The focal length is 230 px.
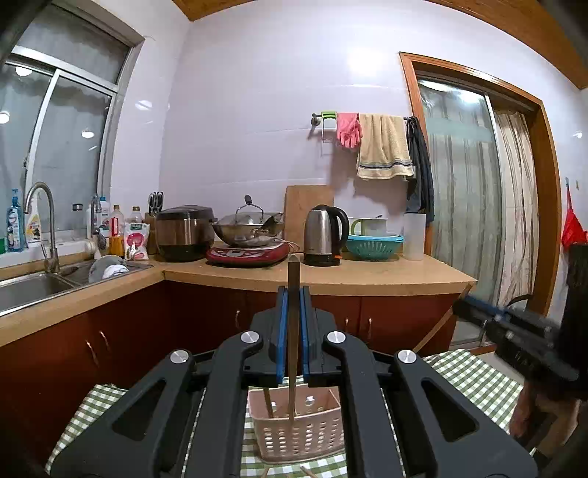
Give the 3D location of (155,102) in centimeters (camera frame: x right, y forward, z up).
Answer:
(-100.1, 119.0, 97.4)

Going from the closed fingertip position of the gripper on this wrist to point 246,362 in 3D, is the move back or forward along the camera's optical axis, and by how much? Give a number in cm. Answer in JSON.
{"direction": "back", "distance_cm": 6.3}

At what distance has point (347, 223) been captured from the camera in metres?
0.810

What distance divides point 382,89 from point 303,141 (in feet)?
1.970

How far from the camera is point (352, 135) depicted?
1.020 meters

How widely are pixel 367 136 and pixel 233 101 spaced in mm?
867

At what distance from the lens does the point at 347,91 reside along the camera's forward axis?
43.29 inches

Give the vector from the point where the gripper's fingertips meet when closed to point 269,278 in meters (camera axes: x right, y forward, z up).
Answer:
(-0.076, 0.575, -0.092)

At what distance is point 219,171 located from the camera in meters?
1.283

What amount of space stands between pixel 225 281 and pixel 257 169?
75.2 cm

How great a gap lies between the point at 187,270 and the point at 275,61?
136.0cm

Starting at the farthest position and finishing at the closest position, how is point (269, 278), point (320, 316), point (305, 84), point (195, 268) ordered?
1. point (305, 84)
2. point (195, 268)
3. point (269, 278)
4. point (320, 316)

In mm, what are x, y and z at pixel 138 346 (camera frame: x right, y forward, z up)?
(-538, 579, -374)

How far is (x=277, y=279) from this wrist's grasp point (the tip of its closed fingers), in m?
0.574

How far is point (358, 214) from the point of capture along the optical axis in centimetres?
116.6

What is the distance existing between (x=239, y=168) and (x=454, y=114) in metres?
1.598

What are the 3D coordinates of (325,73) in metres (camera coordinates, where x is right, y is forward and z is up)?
(0.189, 1.110, 1.001)

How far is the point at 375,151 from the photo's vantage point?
3.415 ft

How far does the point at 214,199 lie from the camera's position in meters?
1.303

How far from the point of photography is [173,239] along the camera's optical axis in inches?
34.18

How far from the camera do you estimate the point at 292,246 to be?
1.152 metres

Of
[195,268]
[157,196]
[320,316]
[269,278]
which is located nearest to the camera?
[320,316]

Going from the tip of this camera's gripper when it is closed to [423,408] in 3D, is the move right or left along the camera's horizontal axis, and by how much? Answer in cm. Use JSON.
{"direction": "right", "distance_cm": 3.5}

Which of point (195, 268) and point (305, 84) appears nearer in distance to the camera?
point (195, 268)

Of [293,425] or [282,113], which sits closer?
[293,425]

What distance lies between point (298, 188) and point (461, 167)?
117.7 cm

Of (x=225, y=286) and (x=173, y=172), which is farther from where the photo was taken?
(x=173, y=172)
